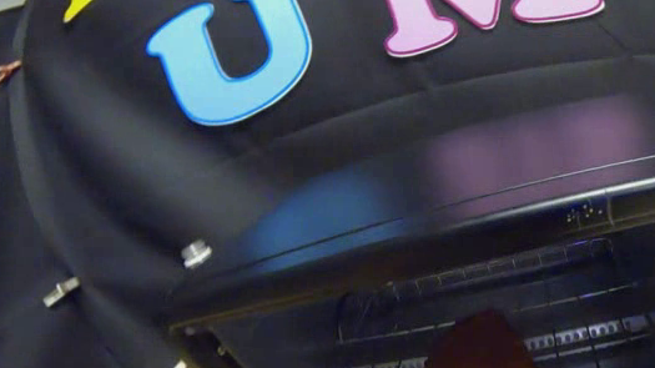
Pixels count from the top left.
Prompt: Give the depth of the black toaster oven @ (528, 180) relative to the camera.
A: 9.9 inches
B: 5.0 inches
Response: B

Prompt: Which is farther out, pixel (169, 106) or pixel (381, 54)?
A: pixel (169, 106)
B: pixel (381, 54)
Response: A

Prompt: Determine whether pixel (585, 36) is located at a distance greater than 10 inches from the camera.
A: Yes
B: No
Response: A

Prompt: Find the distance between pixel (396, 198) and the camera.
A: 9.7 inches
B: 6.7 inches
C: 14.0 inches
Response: B

